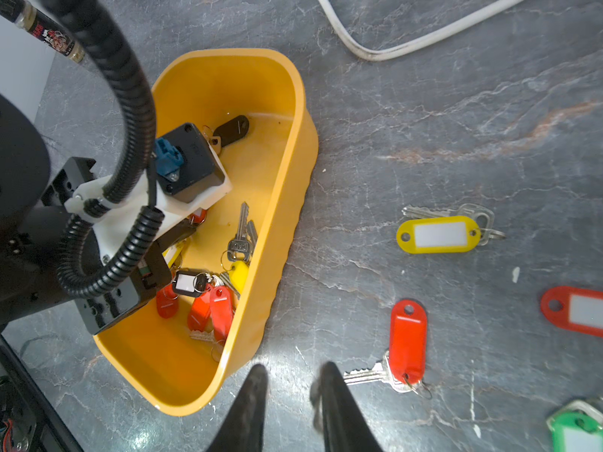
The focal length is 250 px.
| the yellow storage box @ (271, 242) depth (from camera) | 17 centimetres |
| nearest to cam (the surface at (452, 61)|the surface at (464, 350)) | the surface at (464, 350) |
| the surface at (319, 285) observed depth | 20 centimetres |
| Distance (the yellow storage box @ (271, 242), the surface at (452, 61)) | 18 centimetres |
